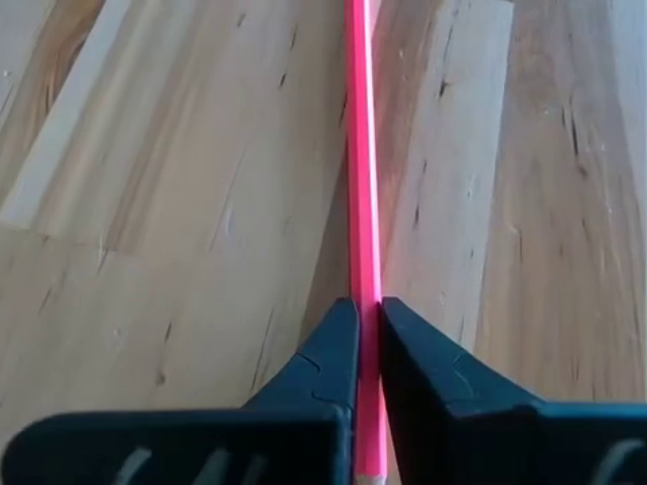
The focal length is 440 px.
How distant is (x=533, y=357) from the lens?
91 millimetres

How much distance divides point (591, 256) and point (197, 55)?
0.10m

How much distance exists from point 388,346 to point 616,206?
0.06 meters

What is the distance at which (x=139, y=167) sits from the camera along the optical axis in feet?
0.33

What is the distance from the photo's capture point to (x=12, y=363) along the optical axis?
89 millimetres

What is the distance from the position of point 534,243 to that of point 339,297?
4.5 centimetres

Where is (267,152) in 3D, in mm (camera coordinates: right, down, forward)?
(-13, -21, 101)

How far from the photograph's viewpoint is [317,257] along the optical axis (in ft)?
0.31

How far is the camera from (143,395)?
0.09 metres

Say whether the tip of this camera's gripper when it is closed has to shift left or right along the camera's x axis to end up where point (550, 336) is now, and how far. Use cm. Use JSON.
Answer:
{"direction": "right", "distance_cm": 3.6}

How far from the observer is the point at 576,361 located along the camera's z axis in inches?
3.56

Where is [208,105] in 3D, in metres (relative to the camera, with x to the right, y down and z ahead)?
(-0.027, -0.033, 0.104)

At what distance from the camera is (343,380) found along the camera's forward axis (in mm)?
65

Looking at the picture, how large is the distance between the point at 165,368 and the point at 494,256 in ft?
0.24

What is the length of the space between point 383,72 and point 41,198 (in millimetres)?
85

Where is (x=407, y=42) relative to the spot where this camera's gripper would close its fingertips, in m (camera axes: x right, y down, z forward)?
(0.009, -0.069, 0.000)

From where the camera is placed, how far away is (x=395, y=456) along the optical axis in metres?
0.08

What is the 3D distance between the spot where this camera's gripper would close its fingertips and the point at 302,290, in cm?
2.4

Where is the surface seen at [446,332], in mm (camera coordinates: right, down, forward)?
(26, 19, 92)

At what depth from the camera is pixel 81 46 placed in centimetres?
10.8
